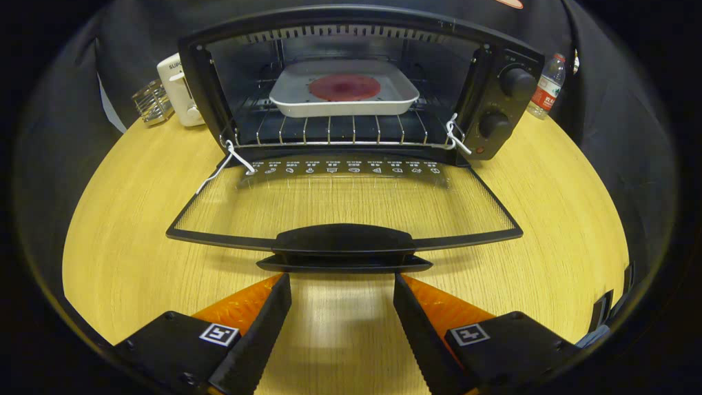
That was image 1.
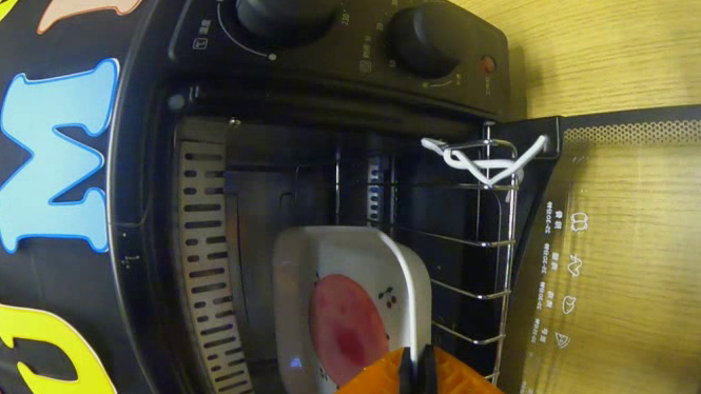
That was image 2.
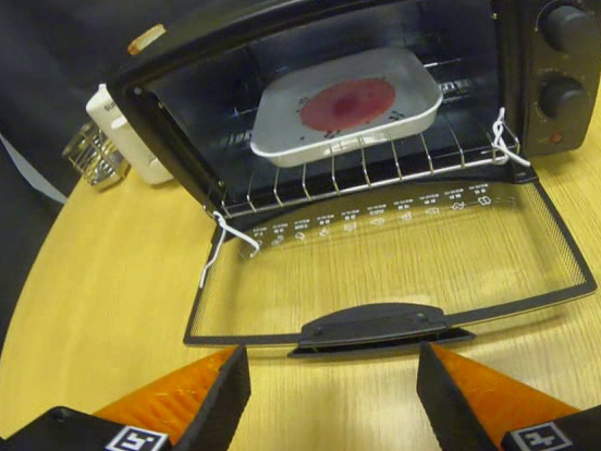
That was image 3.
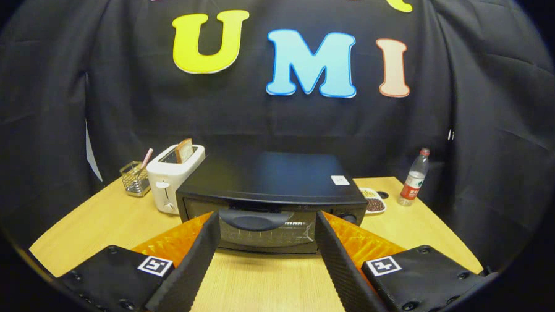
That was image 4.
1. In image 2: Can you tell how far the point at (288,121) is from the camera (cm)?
12.6
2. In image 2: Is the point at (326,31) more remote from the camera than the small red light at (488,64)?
no
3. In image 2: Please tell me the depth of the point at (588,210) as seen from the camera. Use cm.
14.3
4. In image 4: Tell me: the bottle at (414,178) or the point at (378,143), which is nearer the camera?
bottle at (414,178)
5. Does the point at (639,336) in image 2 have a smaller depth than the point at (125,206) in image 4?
yes
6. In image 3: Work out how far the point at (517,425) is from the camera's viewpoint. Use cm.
7.2
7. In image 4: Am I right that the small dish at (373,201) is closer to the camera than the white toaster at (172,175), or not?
no
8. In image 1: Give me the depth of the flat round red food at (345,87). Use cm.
21.4
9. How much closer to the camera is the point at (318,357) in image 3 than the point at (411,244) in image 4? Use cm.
15.5
